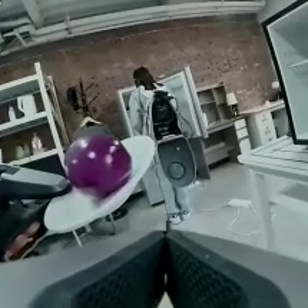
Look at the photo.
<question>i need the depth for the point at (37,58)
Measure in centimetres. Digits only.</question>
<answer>278.4</answer>
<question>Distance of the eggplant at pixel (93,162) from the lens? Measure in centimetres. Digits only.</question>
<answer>14.1</answer>
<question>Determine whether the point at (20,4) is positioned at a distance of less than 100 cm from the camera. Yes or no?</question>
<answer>No</answer>
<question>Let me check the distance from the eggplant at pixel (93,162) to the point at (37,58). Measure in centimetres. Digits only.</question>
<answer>341.1</answer>
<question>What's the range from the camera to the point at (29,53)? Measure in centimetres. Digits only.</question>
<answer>274.2</answer>
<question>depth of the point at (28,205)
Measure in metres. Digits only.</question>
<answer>0.240</answer>
